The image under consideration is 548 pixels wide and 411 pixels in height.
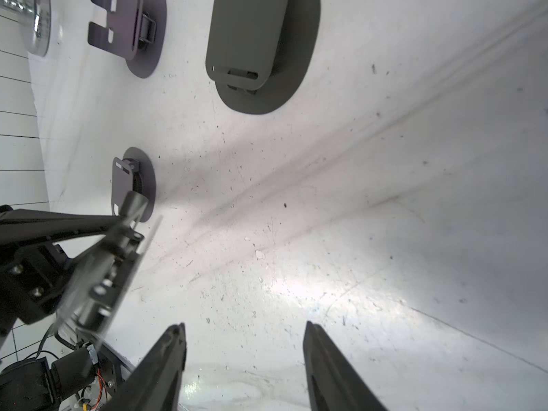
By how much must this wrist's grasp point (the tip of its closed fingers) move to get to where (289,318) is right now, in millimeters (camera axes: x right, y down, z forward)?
(22, 25, 72)

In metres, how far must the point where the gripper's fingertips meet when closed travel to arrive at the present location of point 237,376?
0.143

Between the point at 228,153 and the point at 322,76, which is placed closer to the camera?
the point at 322,76

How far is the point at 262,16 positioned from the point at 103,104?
276mm

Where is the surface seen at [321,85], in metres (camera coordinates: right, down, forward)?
(0.026, -0.065, 0.138)

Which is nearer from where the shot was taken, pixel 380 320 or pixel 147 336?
pixel 380 320

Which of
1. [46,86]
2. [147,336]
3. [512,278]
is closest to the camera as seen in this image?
[512,278]

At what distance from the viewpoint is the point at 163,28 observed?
20.5 centimetres

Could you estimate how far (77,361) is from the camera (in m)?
0.356

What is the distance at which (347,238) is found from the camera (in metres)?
0.140

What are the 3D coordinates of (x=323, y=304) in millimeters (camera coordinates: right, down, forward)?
(30, 59, 152)

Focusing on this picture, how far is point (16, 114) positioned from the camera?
50.5 cm

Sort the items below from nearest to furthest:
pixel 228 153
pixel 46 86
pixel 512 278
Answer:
pixel 512 278 < pixel 228 153 < pixel 46 86

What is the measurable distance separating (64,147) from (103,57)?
0.226 m

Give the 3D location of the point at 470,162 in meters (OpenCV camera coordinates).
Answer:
(0.083, -0.017, 0.111)

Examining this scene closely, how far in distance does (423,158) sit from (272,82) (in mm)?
95

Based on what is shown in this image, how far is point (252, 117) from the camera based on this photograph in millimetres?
165

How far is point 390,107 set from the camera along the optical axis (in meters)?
0.123

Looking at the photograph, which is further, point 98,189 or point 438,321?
point 98,189

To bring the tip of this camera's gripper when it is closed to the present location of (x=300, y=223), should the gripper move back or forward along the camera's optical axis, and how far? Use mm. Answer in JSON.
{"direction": "forward", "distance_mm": 60}

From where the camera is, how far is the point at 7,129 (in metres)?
0.490

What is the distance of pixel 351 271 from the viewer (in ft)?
0.463

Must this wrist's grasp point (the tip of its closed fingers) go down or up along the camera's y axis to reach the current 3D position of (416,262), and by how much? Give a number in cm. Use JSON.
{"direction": "up", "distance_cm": 2.4}

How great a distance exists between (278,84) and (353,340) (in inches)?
6.06

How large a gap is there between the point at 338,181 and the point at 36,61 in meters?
0.685

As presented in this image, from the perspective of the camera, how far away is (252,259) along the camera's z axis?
179 mm

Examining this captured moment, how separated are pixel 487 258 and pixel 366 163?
62mm
